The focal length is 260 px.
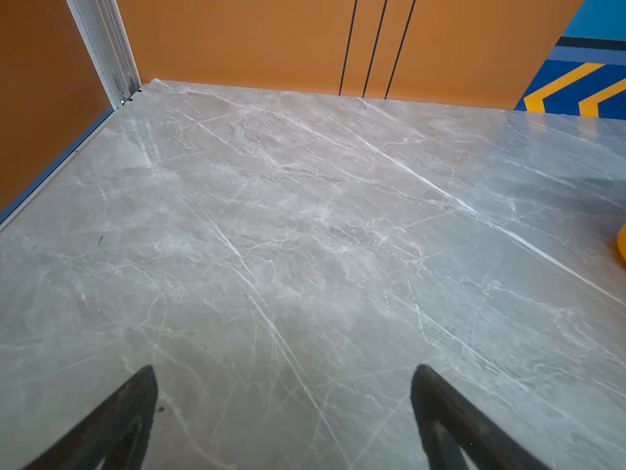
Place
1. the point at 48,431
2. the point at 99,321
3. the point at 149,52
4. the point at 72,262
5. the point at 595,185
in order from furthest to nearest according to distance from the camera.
1. the point at 149,52
2. the point at 595,185
3. the point at 72,262
4. the point at 99,321
5. the point at 48,431

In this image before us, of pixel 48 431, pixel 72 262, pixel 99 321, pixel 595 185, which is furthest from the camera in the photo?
pixel 595 185

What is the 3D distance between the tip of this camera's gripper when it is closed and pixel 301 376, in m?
0.062

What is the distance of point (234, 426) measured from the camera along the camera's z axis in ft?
0.430

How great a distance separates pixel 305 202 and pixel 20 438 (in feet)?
0.716

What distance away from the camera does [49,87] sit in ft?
0.904

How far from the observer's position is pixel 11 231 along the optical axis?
18.2 centimetres

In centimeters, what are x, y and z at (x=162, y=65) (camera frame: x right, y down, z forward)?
(-23.6, -24.6, 38.5)

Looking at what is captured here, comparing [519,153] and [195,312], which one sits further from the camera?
[519,153]

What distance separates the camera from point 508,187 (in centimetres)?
28.8

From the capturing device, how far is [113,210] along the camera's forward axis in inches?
8.14

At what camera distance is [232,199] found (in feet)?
0.761

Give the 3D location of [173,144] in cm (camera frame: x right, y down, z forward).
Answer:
(-15.4, -9.3, 27.5)

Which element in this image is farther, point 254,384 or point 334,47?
point 334,47

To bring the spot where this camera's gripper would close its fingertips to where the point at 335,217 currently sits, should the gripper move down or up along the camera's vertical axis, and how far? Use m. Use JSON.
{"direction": "up", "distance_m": 0.064}

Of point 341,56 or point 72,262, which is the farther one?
point 341,56

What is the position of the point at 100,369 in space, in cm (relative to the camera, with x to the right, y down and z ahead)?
(-11.9, 7.0, 13.7)

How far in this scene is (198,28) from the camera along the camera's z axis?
1.163 feet

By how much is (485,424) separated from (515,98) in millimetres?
513

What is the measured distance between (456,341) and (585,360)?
0.077 meters

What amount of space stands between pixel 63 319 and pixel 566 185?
1.483 feet

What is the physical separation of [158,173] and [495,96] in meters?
0.492

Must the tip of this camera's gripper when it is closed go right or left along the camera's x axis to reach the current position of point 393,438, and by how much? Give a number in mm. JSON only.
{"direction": "right", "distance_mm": 50}

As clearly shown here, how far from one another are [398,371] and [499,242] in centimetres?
14.7

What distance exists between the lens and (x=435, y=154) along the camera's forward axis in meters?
0.313

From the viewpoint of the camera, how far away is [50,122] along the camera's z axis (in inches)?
11.04

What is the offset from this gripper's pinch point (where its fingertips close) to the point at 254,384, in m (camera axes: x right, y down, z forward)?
(-0.023, 0.028, 0.050)
